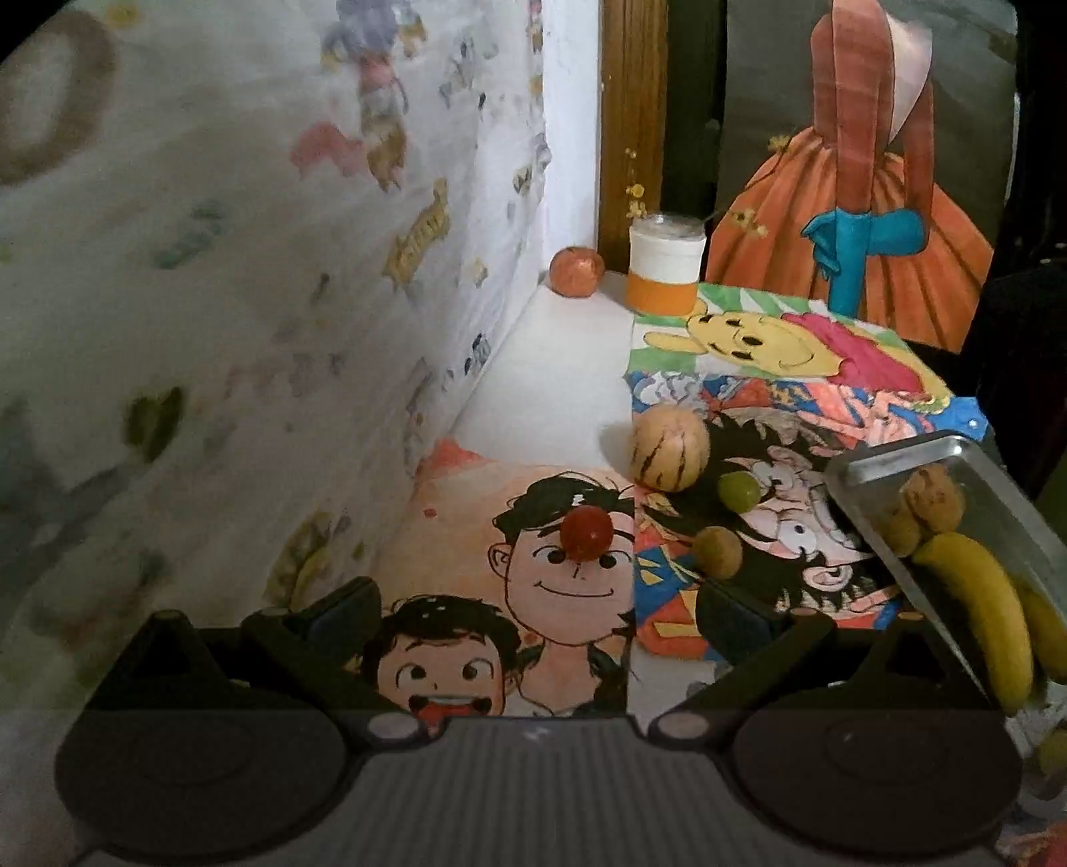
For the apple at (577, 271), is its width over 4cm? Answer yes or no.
Yes
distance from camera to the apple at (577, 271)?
53.2cm from the camera.
